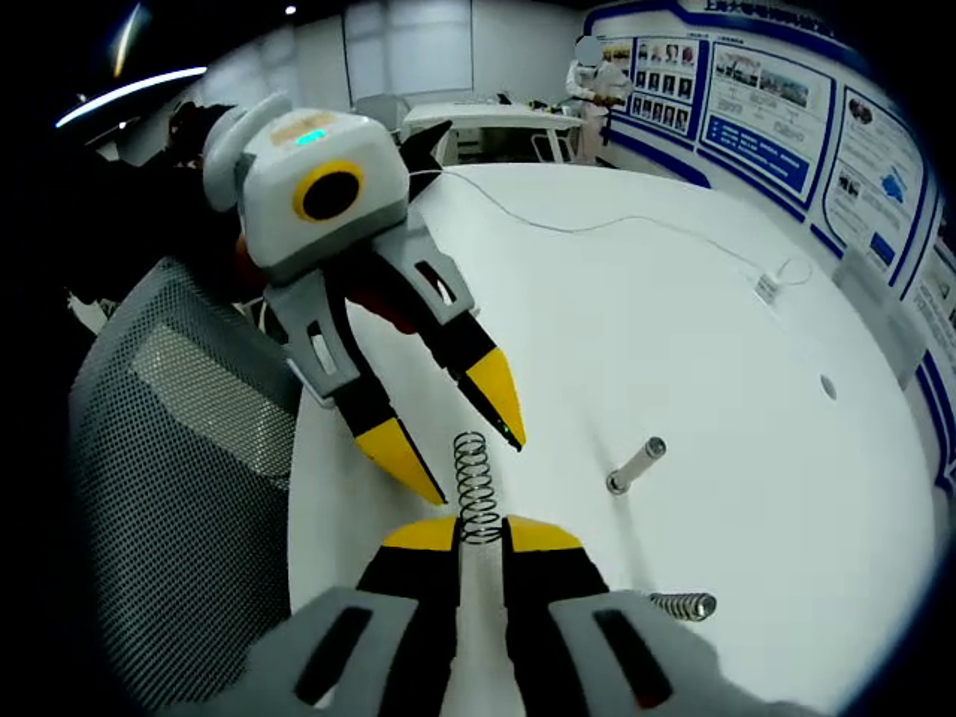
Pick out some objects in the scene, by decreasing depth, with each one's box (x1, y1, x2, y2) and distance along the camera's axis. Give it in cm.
- white desk: [402, 103, 584, 163], 146.9 cm
- silver metal cylinder: [606, 436, 666, 494], 17.3 cm

